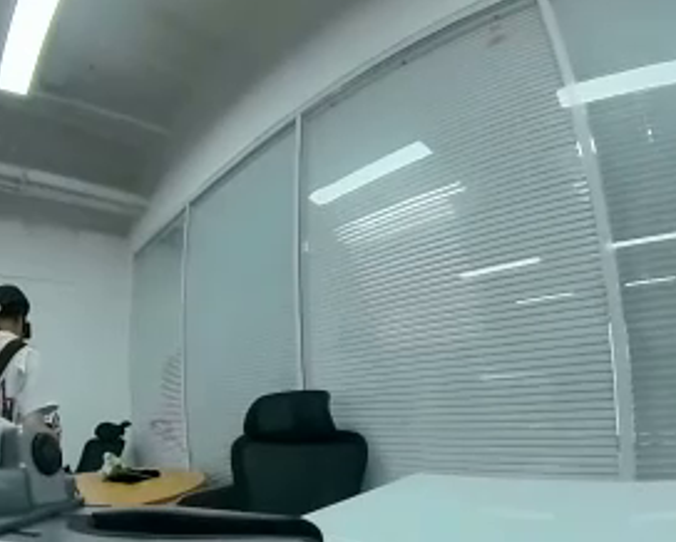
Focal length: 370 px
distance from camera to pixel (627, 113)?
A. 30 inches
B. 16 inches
A. 30 inches
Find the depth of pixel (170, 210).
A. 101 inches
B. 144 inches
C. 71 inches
A. 101 inches
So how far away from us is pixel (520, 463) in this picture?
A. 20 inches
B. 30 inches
B. 30 inches
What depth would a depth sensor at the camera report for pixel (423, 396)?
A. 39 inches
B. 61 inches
A. 39 inches
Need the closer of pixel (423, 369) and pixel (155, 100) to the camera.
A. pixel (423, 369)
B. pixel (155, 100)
A. pixel (423, 369)
